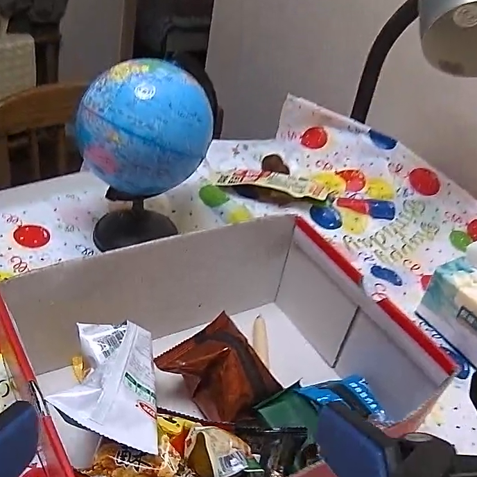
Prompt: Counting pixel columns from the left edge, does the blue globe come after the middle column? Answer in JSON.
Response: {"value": "no"}

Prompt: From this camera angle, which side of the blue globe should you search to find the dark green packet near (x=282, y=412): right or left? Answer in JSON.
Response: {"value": "right"}

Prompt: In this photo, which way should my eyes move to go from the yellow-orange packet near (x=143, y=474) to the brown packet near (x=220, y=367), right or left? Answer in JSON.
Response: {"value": "right"}

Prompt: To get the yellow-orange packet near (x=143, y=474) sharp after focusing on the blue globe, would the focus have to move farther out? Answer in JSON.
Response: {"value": "no"}

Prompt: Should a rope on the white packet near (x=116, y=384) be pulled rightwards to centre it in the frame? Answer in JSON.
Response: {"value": "yes"}

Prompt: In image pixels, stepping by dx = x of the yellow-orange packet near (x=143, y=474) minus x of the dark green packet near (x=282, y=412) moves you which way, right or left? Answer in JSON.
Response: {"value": "left"}

